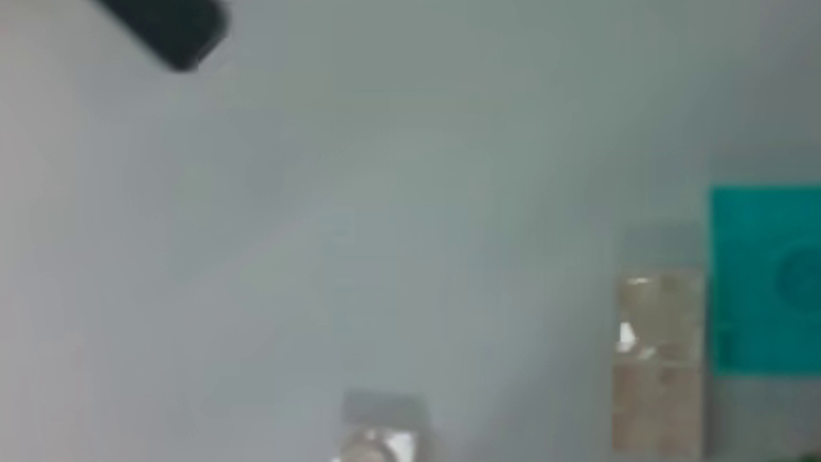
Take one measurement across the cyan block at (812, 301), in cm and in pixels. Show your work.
True span ≈ 3.0 cm
Endpoints: (812, 186), (812, 372)
Apparent span = 372 - 186 = 186 px
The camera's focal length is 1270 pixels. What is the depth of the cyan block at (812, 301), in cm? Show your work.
Distance = focal length · true span / apparent span = 1270 · 3.0 / 186 = 20.5 cm
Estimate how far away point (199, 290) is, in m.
0.234
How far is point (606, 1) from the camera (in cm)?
22.9
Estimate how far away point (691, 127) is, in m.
0.223
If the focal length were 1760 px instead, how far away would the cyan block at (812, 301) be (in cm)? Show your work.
Distance = focal length · true span / apparent span = 1760 · 3.0 / 186 = 28.4 cm
